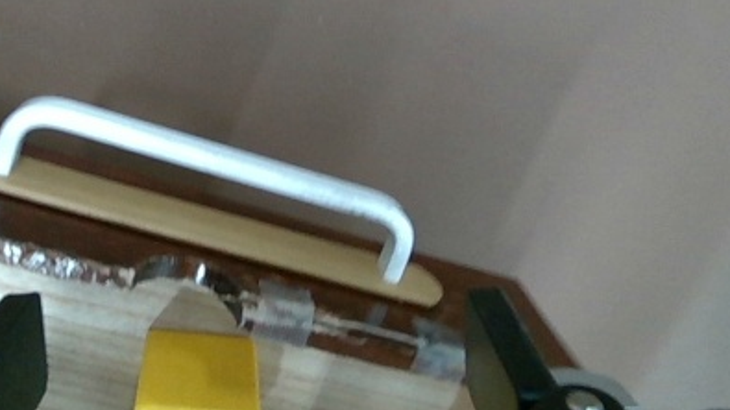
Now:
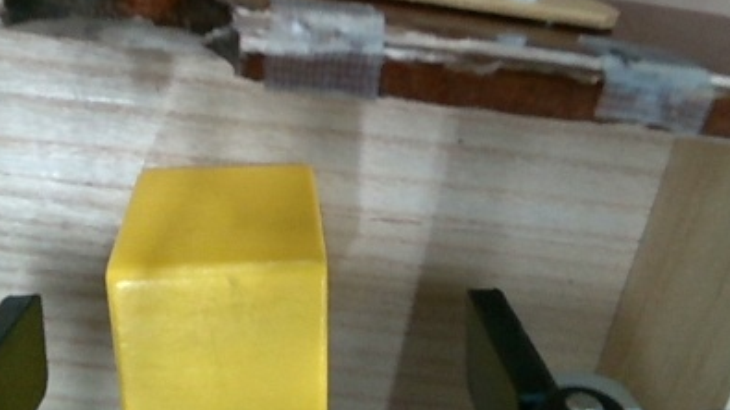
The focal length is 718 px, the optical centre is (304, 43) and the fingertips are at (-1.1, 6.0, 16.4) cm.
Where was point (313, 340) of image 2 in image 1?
out of view
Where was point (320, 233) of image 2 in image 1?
[257, 387]
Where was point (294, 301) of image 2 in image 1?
out of view
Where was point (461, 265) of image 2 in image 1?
out of view
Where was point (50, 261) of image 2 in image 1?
[76, 377]
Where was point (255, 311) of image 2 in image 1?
out of view
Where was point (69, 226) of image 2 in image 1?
[94, 357]
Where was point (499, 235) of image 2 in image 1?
[363, 395]
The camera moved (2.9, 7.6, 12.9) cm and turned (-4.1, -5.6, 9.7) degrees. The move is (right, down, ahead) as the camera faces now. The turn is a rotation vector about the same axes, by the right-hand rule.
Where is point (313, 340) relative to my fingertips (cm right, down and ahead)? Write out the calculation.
Match in image 1: out of view, so can't triangulate
Depth by eye ~ 16.3 cm
Right of the camera = (x - centre x) * depth / focal length = (313 - 304) * 16.3 / 718 = 0.2 cm
Down from the camera = (y - centre y) * depth / focal length = (340 - 43) * 16.3 / 718 = 6.7 cm
From the fingertips = (right, down, depth) - fingertips = (0.2, 6.7, 16.3) - (-1.1, 6.0, 16.4) = (1.3, 0.7, -0.1) cm
Is that point where the fingertips would close? yes
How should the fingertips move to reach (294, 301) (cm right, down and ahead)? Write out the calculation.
Match in image 1: out of view, so can't triangulate
Depth by eye ~ 15.9 cm
Right of the camera = (x - centre x) * depth / focal length = (294 - 304) * 15.9 / 718 = -0.2 cm
Down from the camera = (y - centre y) * depth / focal length = (301 - 43) * 15.9 / 718 = 5.7 cm
From the fingertips = (right, down, depth) - fingertips = (-0.2, 5.7, 15.9) - (-1.1, 6.0, 16.4) = (0.9, -0.3, -0.5) cm
Is that point where the fingertips would close? yes
